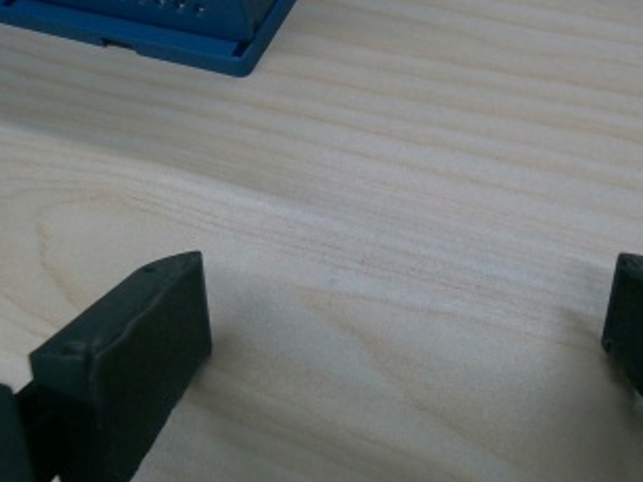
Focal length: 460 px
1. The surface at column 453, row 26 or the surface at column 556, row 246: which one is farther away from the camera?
the surface at column 453, row 26
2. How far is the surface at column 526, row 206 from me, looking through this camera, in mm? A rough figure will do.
114 mm
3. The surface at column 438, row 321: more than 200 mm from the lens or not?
no
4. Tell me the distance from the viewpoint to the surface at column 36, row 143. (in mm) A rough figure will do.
141 mm
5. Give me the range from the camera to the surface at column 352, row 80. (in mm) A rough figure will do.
141 mm
